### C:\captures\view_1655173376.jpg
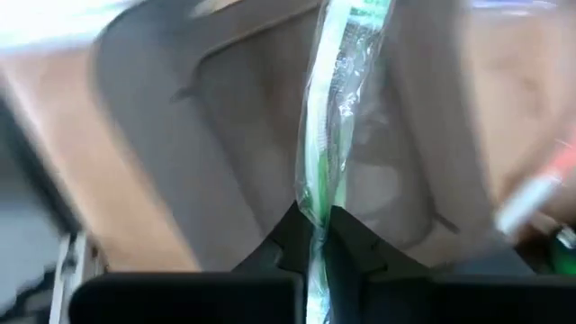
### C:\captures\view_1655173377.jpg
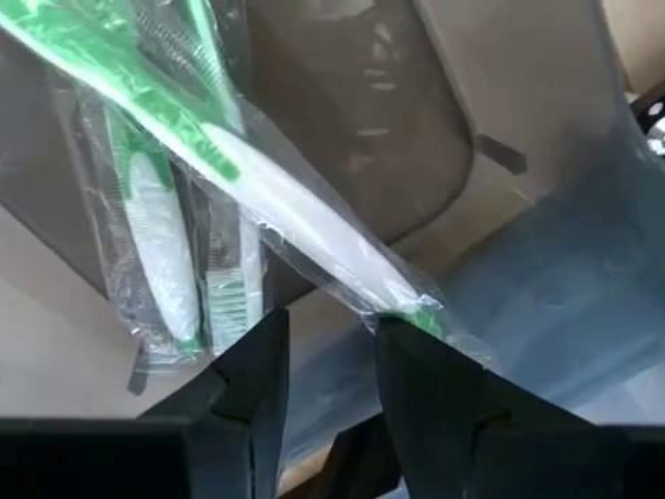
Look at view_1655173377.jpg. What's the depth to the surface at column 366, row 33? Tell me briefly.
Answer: Looks like 4 in.
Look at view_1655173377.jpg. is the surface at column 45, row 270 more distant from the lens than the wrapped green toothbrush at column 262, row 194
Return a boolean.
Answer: True
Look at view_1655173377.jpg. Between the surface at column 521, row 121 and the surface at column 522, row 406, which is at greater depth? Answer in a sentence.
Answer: It's the surface at column 521, row 121.
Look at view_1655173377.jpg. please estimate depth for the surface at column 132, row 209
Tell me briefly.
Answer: Looks like 4 in.
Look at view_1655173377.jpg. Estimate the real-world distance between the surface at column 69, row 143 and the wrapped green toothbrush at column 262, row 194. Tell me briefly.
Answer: Estimated: 2 in.
